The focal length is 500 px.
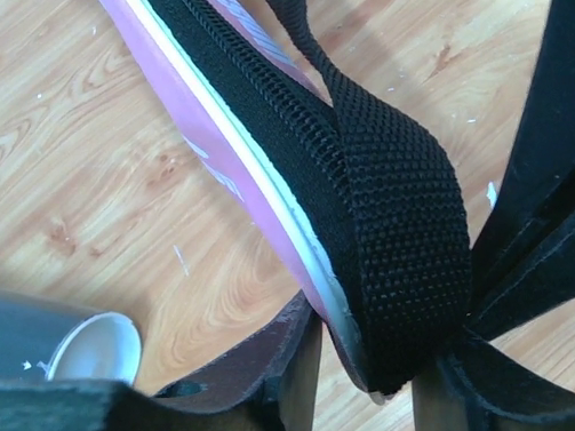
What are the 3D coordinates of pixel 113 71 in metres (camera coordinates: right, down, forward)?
(-0.124, -0.104, 0.388)

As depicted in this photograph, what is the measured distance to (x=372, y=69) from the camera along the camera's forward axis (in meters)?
0.310

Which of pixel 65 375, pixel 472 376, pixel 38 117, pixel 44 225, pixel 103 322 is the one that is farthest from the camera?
pixel 38 117

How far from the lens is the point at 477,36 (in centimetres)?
28.9

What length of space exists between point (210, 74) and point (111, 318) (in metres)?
0.229

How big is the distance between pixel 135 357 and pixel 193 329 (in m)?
0.039

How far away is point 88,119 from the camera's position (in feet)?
1.263

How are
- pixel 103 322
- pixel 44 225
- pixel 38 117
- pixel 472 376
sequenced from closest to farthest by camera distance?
pixel 472 376
pixel 103 322
pixel 44 225
pixel 38 117

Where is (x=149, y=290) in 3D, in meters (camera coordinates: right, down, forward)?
(-0.086, 0.048, 0.331)

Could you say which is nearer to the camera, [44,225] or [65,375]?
[65,375]

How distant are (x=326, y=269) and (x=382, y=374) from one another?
0.92 inches

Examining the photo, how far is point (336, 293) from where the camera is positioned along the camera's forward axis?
8.8cm

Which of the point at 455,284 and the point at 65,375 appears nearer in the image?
the point at 455,284

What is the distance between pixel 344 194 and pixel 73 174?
331 mm

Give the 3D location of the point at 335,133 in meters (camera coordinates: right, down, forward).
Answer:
(0.009, -0.015, 0.090)

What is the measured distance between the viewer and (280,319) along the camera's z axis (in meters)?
0.111

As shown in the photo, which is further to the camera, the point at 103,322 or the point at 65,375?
the point at 103,322

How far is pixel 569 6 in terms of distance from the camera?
5.6cm

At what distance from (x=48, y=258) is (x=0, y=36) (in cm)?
19.8

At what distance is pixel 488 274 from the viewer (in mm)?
90

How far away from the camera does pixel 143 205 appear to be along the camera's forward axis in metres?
0.349

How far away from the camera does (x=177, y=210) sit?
1.109ft

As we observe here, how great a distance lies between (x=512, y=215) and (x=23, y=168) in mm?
391
